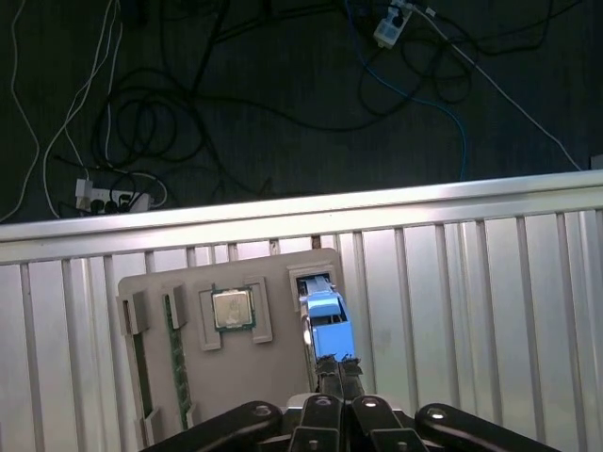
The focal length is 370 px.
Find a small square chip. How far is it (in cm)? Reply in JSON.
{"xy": [233, 303], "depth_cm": 33.3}
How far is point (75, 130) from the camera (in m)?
1.167
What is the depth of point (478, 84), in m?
1.172
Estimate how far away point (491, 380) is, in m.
0.353
